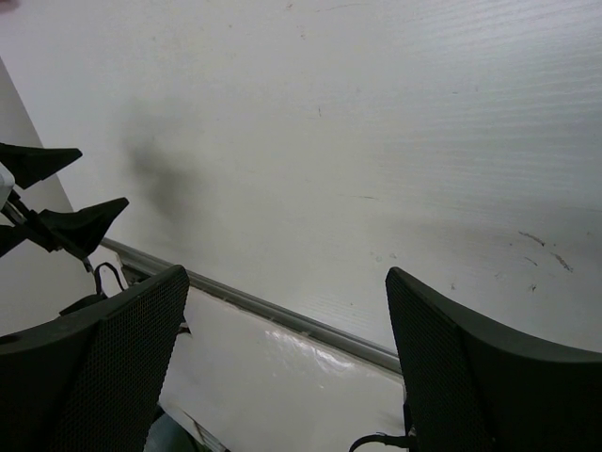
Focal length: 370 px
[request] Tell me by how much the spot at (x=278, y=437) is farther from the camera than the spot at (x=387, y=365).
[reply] That's about 26.3 centimeters.
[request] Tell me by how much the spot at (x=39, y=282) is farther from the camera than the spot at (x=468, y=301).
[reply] That's about 56.4 centimeters.
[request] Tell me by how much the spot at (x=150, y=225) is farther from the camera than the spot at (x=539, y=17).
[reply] That's about 39.9 centimeters.
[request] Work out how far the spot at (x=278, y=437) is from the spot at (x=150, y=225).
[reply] About 41.6 centimeters, straight-line.
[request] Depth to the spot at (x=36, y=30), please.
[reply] Depth: 53.0 centimeters.
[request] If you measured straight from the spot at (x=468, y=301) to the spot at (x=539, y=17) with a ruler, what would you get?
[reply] approx 18.3 centimeters
